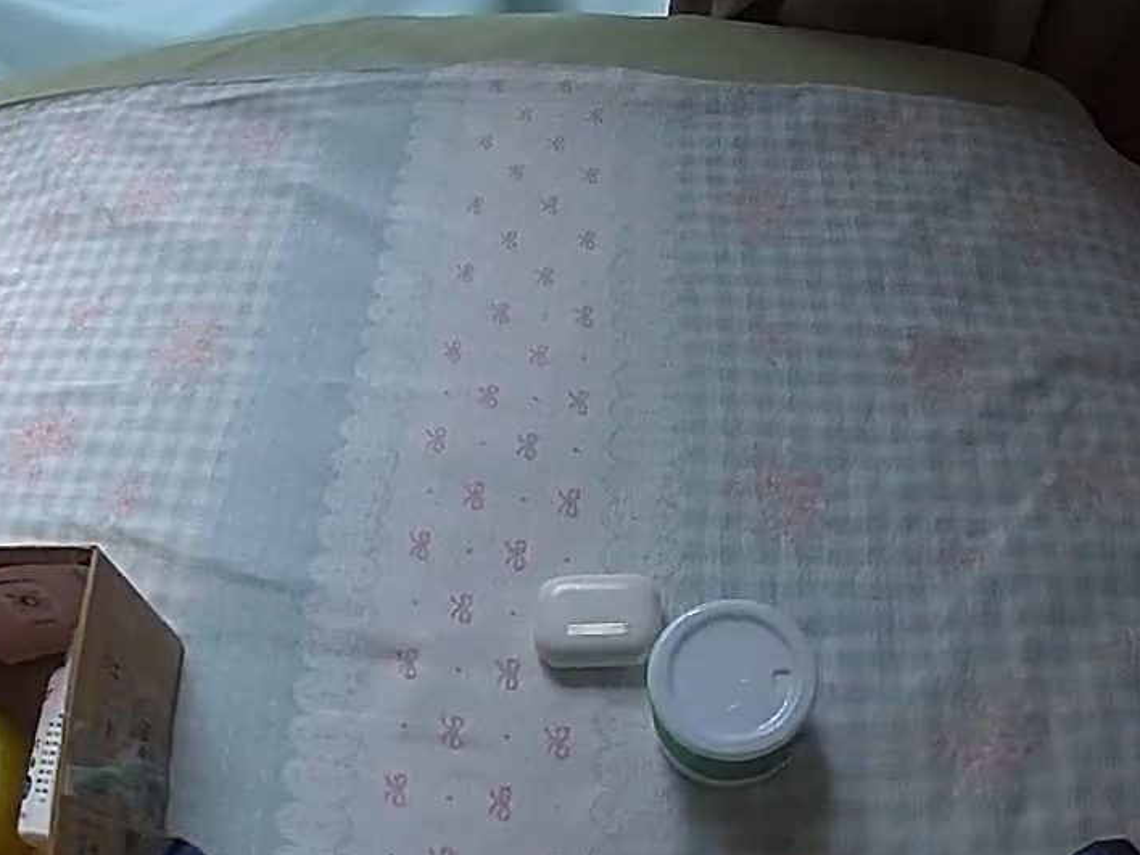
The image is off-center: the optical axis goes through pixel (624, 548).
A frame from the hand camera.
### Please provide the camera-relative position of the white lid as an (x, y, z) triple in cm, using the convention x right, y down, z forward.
(4.0, 4.7, 39.5)

